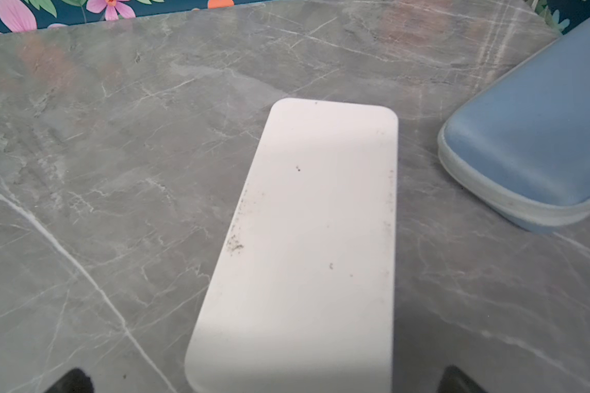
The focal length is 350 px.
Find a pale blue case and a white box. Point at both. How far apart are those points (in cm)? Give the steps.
Pale blue case: pixel (584, 113), depth ≈ 18.9 cm
White box: pixel (305, 263), depth ≈ 13.2 cm
Offset in the image plane ≈ 17.3 cm
Depth offset = 18.9 − 13.2 = 5.7 cm
Total distance = √(offset in the image plane² + depth offset²) = √(17.3² + 5.7²) = 18.2 cm
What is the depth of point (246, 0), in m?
0.401
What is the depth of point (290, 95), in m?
0.285
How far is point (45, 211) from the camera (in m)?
0.237
